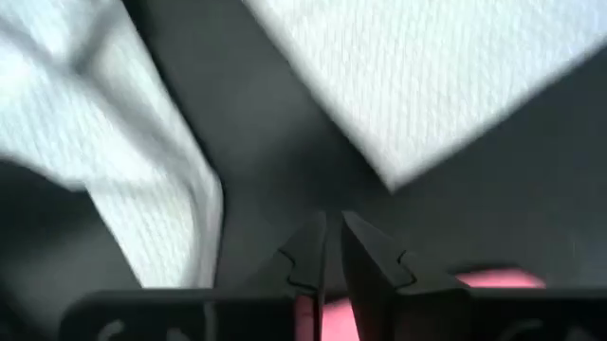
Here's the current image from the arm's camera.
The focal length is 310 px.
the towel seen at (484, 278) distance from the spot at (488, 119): 9.0 cm
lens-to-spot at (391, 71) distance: 16.6 cm
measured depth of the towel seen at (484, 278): 17.3 cm
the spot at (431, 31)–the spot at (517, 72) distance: 5.3 cm
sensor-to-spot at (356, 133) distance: 17.0 cm
